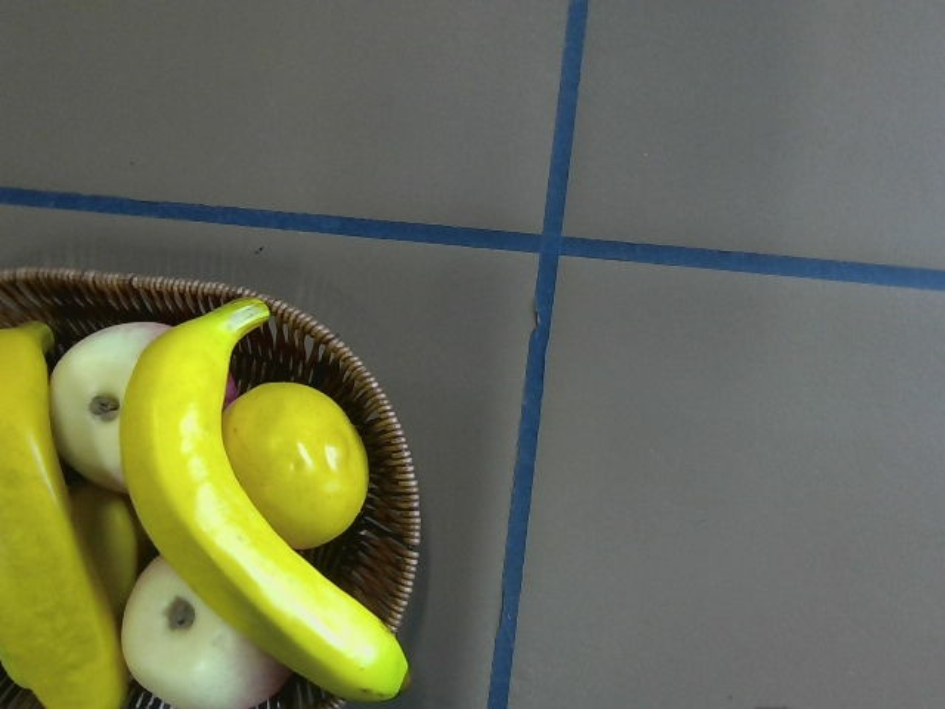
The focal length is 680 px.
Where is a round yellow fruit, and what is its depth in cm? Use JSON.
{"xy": [297, 454], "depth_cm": 29.0}
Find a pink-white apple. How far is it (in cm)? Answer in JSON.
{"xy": [90, 375], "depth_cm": 30.3}
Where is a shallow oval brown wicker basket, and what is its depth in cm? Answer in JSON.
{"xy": [372, 560], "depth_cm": 34.0}
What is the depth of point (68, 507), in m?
0.28
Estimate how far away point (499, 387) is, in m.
0.36
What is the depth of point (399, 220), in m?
0.37
